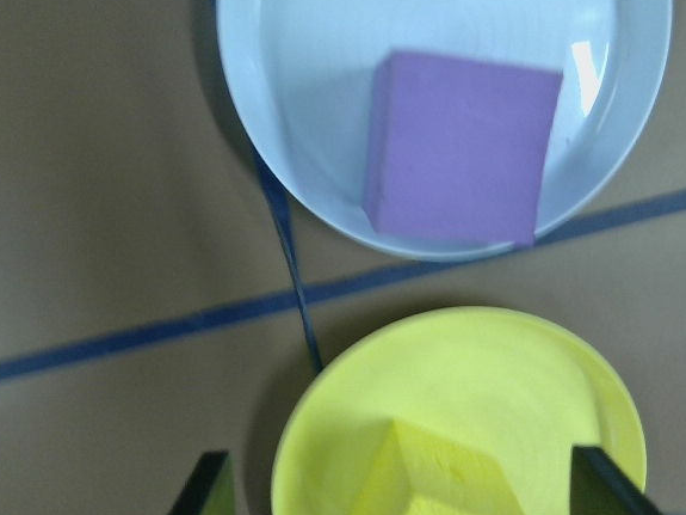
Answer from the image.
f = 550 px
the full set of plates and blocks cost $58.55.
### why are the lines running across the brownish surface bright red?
they're not red, they're dark blue.

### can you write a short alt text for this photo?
a purple block on a pale blue plate and a yellow block on a yellow plate, seen from above.

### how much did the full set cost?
the full set cost $58.55.

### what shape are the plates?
round

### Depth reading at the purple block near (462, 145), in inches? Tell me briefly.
Looks like 7 in.

